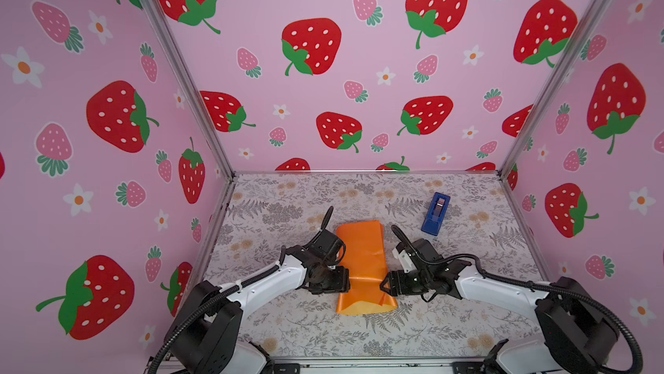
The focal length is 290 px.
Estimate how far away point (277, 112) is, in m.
1.056
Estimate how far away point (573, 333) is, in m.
0.436
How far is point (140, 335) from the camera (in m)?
0.761
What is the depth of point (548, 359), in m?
0.511
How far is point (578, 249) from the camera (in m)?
0.862
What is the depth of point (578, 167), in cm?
86.7
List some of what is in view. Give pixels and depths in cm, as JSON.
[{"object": "blue tape dispenser", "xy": [432, 223], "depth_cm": 99.7}]
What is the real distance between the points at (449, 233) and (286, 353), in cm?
66.7
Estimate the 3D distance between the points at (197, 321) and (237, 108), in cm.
79.4
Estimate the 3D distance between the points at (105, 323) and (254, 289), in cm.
42.7
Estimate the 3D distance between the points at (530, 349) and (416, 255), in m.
0.279
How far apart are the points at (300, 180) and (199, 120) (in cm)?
42.5
